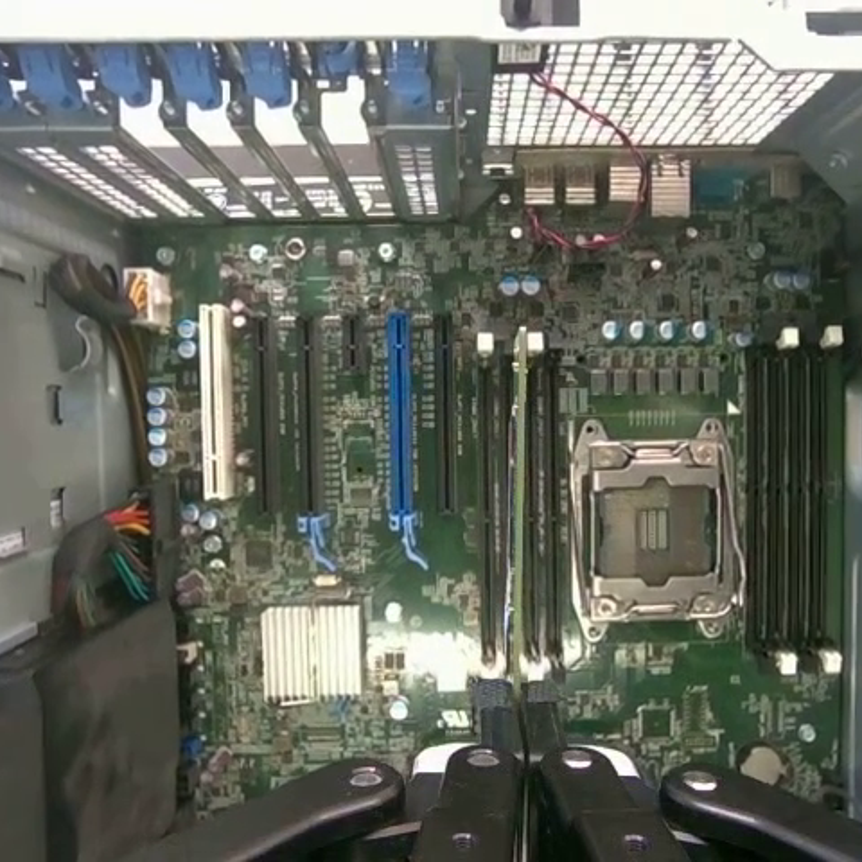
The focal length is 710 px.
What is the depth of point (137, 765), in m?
0.266
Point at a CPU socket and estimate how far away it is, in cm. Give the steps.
Location: (654, 546)
Endpoints: (654, 441), (658, 619)
Apparent span = sqrt((658 - 654)^2 + (619 - 441)^2) = 178 px
Physical span ≈ 8.3 cm
Depth = focal length * physical span / apparent span = 710 * 8.3 / 178 = 33.1 cm
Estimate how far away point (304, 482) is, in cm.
32.1
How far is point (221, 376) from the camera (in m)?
0.311
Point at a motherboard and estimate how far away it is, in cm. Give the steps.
Location: (467, 453)
Endpoints: (181, 500), (840, 483)
Apparent span = sqrt((840 - 181)^2 + (500 - 483)^2) = 659 px
Physical span ≈ 30.7 cm
Depth = focal length * physical span / apparent span = 710 * 30.7 / 659 = 33.1 cm
